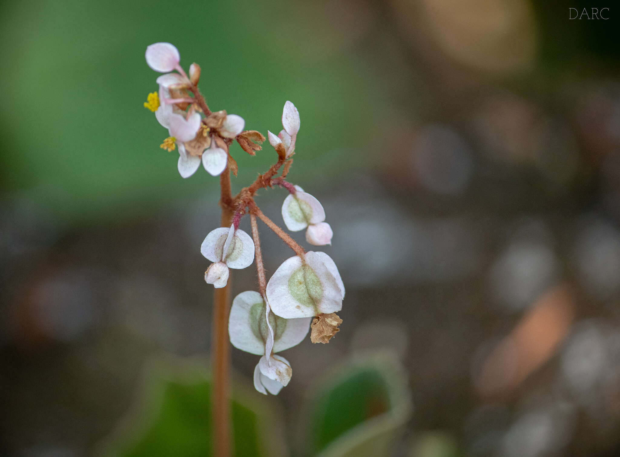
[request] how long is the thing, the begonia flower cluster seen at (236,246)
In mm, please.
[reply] 66 mm
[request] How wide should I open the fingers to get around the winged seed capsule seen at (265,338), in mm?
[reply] 15 mm
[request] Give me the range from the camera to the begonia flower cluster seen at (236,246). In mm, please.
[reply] 122 mm
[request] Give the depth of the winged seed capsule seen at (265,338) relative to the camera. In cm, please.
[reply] 13 cm
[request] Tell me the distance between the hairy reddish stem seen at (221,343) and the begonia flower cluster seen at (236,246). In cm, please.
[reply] 4 cm
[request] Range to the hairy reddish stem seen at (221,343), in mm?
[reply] 151 mm
